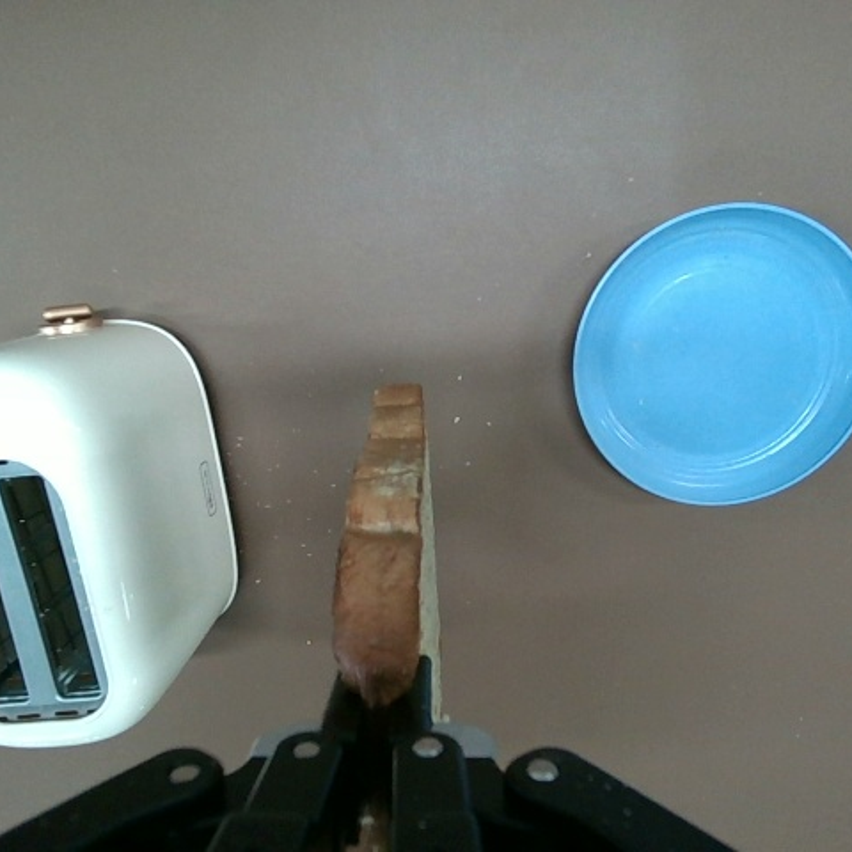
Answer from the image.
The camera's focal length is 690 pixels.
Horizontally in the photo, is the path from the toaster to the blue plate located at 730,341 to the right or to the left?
Right
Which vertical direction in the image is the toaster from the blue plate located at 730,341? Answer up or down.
Down
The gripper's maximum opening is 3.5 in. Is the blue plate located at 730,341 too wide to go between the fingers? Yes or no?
Yes
